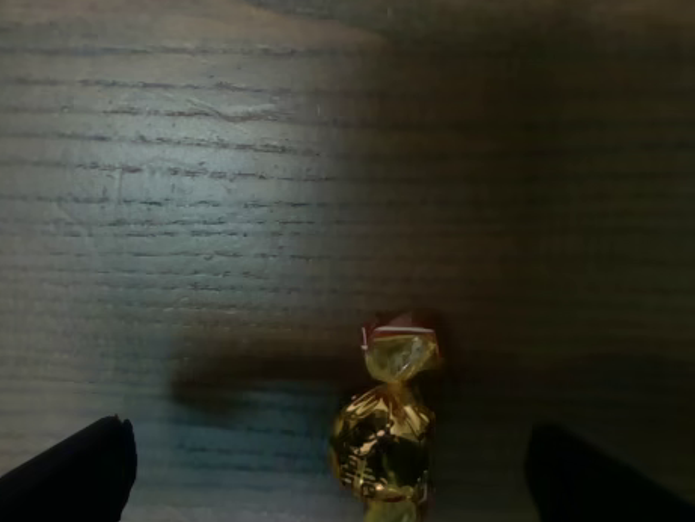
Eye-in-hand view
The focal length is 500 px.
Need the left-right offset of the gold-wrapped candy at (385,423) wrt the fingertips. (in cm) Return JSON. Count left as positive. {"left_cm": -0.9}
